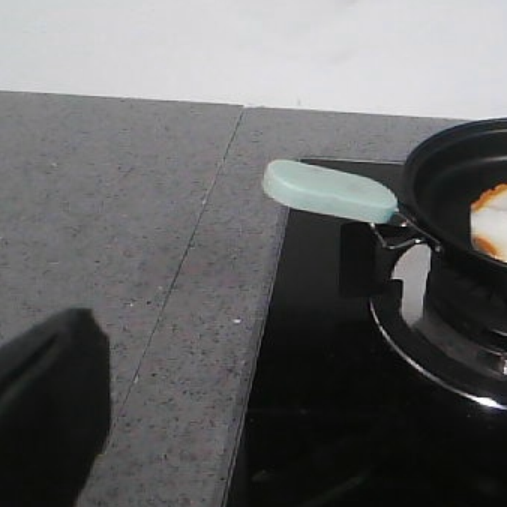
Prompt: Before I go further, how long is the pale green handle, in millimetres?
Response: approx. 63 mm

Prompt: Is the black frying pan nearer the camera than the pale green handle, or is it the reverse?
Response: the pale green handle

